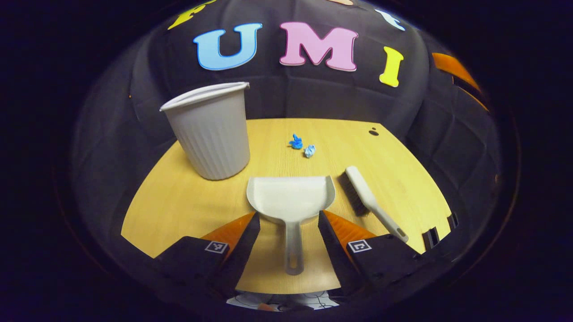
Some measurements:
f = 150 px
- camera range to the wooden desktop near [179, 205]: 28.3cm
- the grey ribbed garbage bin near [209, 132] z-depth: 25.9cm
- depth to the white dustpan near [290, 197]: 32.1cm
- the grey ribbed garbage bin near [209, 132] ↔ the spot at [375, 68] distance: 78.7cm
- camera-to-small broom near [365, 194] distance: 26.5cm
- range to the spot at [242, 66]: 49.4cm
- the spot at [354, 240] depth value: 8.5cm
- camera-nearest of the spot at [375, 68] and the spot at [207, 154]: the spot at [207, 154]
